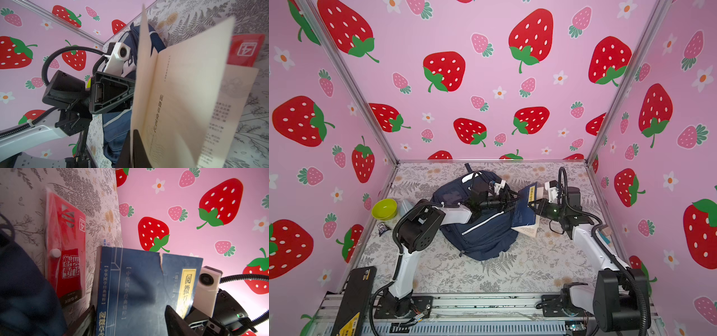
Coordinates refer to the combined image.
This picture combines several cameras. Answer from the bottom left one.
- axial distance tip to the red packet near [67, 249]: 3.4 inches
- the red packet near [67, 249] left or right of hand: left
